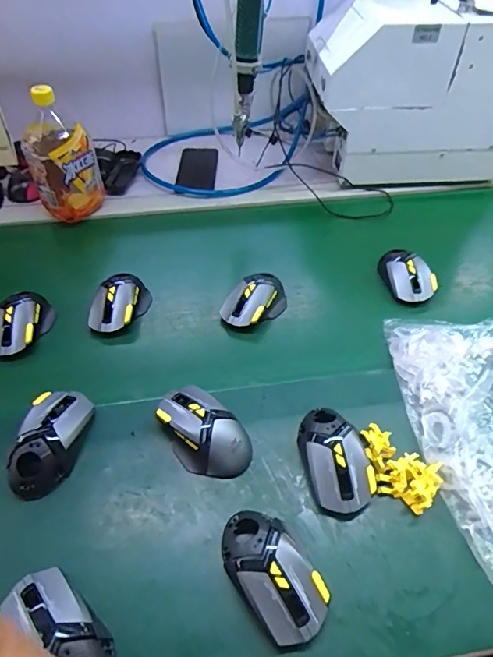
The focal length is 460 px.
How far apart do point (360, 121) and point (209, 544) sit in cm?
68.1

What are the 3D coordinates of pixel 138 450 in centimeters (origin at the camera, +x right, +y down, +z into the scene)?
(-12.3, 13.9, 52.1)

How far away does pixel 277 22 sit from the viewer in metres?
0.798

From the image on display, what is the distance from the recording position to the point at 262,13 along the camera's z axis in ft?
1.996

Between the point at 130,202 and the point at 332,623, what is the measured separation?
730mm

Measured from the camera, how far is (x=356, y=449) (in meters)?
0.476

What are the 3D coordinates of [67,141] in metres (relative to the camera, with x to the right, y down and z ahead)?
(-0.280, -0.293, 0.717)

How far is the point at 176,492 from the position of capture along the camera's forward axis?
483mm

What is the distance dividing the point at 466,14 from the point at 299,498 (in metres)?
0.758

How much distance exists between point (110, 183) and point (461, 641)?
0.852m

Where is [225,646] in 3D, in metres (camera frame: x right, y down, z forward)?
(-0.018, 0.278, 0.400)

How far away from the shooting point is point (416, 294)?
25.92 inches

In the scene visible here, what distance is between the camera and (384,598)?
0.422 m

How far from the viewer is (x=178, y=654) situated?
1.307ft

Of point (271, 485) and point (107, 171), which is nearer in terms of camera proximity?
point (271, 485)

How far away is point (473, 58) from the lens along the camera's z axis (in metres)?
0.700

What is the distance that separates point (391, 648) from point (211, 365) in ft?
1.177

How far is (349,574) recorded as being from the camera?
43.5 centimetres

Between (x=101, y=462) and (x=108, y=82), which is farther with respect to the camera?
(x=108, y=82)

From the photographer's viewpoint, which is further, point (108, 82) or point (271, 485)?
point (108, 82)

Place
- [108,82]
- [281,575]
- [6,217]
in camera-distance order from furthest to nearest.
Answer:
[108,82] > [6,217] > [281,575]

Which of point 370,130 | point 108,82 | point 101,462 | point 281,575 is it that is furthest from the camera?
point 108,82

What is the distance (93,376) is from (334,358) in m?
0.324
